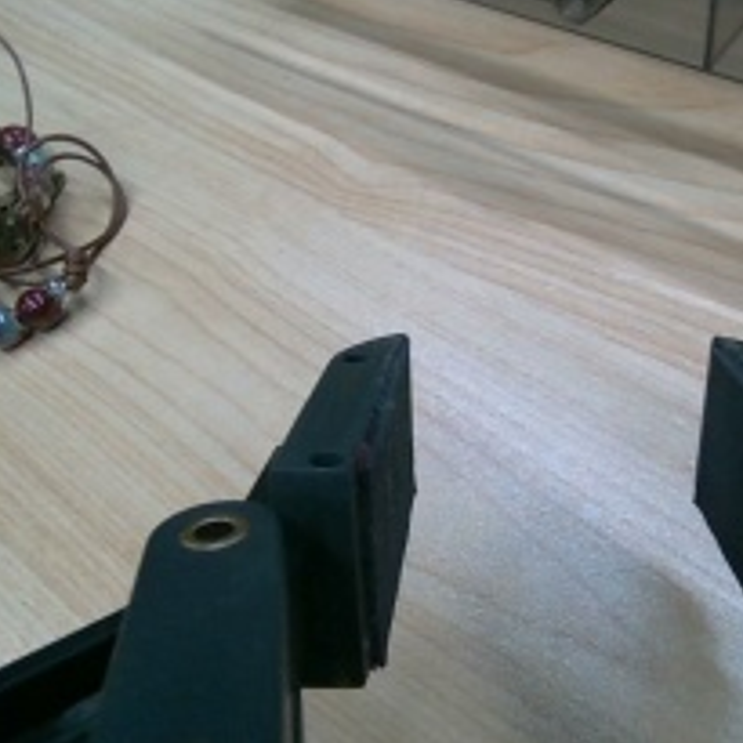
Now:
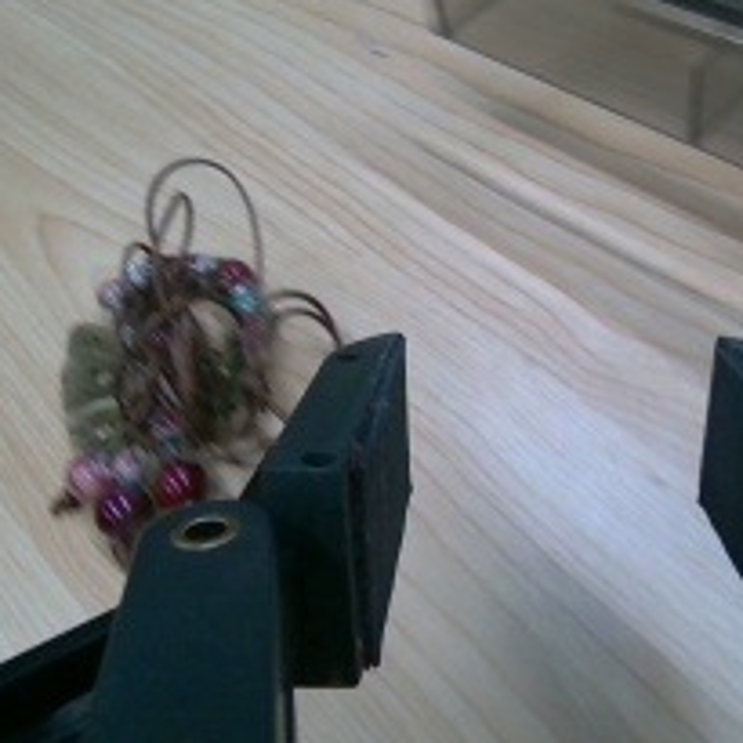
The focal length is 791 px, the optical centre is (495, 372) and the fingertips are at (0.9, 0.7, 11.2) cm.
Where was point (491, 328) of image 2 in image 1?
[261, 167]
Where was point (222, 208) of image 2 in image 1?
out of view
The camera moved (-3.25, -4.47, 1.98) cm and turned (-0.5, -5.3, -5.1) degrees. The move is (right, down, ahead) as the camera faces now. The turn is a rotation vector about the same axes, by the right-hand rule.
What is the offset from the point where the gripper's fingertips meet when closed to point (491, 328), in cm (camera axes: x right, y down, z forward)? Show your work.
Match in image 1: (261, 167)
Lens distortion: small
With the camera's turn undone = (261, 167) rotated by (0.5, 5.3, 5.1) degrees = (357, 148)
Parallax in y = 148 - 328 = -180 px
Pixels from centre = 148 - 372 = -224 px
Depth = (focal length * move down - pixels from centre * move ahead) / parallax = (791 * (-4.47) - (-224) * 1.98) / (-180) = (-3535.77 - (-443.52)) / (-180) = -3092.25 / (-180) = 17.2 cm
Right of the camera = (x - centre x) * depth / focal length = (491 - 495) * 17.2 / 791 = -0.1 cm
Down from the camera = (y - centre y) * depth / focal length = (328 - 372) * 17.2 / 791 = -1.0 cm
From the fingertips = (right, down, depth) - fingertips = (-0.1, -1.0, 17.2) - (0.9, 0.7, 11.2) = (-1.0, -1.7, 6.0) cm
Is that point where the fingertips would close? no
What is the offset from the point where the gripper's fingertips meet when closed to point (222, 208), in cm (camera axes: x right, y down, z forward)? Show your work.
Match in image 1: out of view, so can't triangulate
Estimated depth ~ 20.3 cm
Right of the camera = (x - centre x) * depth / focal length = (222 - 495) * 20.3 / 791 = -7.0 cm
Down from the camera = (y - centre y) * depth / focal length = (208 - 372) * 20.3 / 791 = -4.2 cm
From the fingertips = (right, down, depth) - fingertips = (-7.0, -4.2, 20.3) - (0.9, 0.7, 11.2) = (-7.9, -4.9, 9.1) cm
Is that point where the fingertips would close? no
